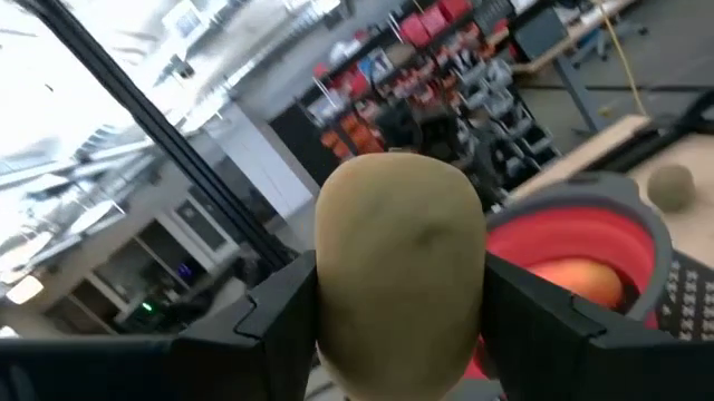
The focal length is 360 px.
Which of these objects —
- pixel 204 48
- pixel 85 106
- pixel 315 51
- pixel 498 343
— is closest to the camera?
pixel 498 343

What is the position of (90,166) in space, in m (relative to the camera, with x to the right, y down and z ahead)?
(-3.120, -0.414, 4.135)

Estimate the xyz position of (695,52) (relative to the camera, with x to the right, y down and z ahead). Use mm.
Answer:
(2295, -1020, 2431)

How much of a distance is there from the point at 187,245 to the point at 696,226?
5.247 metres

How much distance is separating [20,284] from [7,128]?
2.202 m

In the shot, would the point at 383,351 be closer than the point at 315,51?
Yes

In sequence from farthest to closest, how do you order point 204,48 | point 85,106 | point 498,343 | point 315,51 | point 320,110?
1. point 315,51
2. point 204,48
3. point 85,106
4. point 320,110
5. point 498,343

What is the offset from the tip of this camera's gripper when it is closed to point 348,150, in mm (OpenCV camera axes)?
(-90, -408, 2627)

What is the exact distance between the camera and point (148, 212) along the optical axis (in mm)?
4750

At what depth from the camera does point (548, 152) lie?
218.8 centimetres

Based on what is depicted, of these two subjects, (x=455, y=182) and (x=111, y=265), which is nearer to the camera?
(x=455, y=182)

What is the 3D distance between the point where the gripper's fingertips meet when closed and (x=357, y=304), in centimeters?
2.7

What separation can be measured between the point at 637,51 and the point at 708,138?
10.901ft

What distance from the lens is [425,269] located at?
84mm

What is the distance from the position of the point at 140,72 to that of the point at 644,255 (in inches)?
179.60

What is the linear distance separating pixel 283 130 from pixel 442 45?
279.3cm

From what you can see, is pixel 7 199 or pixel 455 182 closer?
pixel 455 182

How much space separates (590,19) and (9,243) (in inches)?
228.61

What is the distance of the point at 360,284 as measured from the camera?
8.5 centimetres

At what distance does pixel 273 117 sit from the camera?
14.991 ft

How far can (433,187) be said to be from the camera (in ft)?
0.284

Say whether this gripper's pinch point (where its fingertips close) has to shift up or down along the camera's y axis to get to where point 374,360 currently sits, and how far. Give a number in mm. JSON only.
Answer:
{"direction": "down", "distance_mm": 20}

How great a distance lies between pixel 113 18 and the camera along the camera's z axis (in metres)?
3.136

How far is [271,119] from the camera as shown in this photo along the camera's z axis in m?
4.488

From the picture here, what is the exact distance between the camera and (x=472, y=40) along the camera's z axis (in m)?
2.012

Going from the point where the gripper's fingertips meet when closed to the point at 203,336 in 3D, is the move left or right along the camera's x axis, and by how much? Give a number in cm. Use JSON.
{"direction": "left", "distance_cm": 3.5}

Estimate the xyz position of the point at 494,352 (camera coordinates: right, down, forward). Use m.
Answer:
(0.033, 0.037, 0.088)
